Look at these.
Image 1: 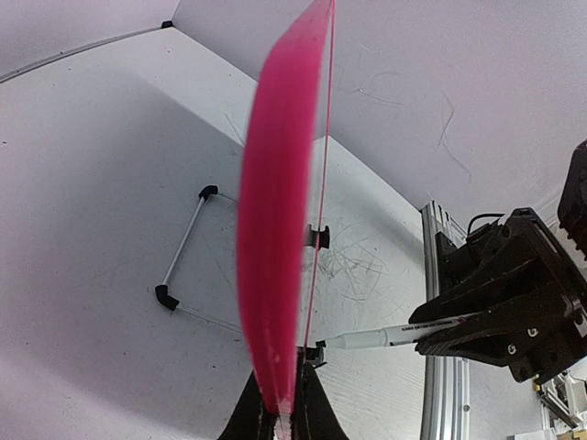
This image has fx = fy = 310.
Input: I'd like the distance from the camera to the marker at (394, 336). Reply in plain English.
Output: It's roughly 5.3 inches from the lens.
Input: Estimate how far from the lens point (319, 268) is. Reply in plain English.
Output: Looks like 15.5 inches.
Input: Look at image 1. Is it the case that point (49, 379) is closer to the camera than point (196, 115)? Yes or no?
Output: yes
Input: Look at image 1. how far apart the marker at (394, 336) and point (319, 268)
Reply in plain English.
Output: Close to 10.2 inches.
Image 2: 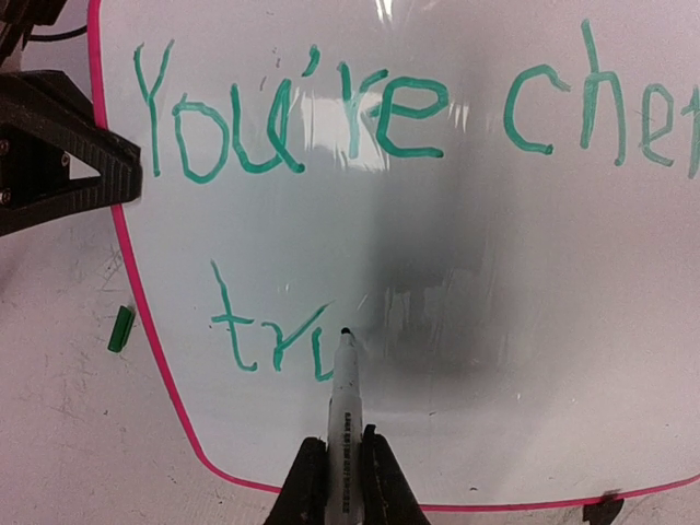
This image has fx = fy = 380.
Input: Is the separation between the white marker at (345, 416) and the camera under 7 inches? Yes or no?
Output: yes
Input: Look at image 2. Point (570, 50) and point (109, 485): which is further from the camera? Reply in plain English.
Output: Point (109, 485), by depth.
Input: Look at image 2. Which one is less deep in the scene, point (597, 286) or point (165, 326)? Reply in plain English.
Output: I'd say point (597, 286).
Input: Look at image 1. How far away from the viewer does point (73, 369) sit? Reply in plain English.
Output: 7.2 inches from the camera.
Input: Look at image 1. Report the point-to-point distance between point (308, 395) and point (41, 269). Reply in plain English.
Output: ~10.1 inches
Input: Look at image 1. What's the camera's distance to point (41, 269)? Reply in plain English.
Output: Around 8.2 inches.
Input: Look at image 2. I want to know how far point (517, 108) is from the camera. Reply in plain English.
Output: Roughly 3.8 inches.
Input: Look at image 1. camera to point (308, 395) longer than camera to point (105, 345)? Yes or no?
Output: no
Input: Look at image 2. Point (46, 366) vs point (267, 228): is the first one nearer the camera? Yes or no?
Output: no
